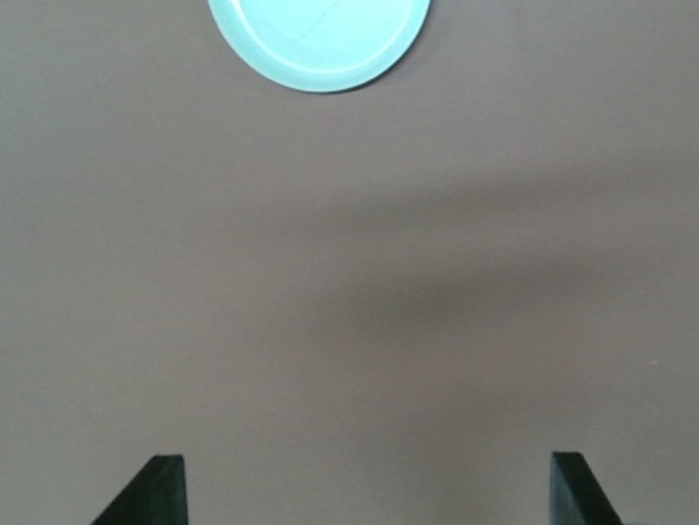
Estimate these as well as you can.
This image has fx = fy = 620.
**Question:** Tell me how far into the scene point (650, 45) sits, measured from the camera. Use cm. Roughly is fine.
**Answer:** 46 centimeters.

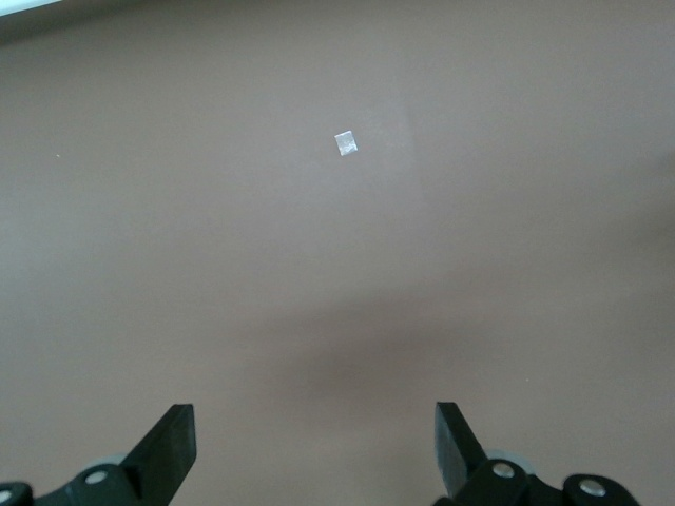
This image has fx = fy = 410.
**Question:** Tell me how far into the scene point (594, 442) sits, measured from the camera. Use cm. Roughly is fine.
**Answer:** 61 centimeters.

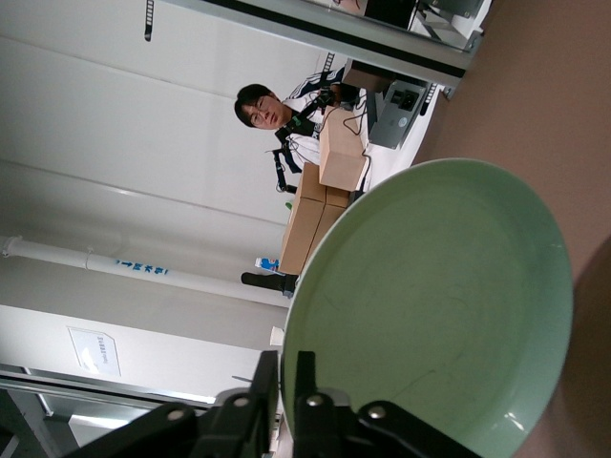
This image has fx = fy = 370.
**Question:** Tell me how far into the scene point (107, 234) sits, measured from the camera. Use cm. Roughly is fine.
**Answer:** 280 centimeters.

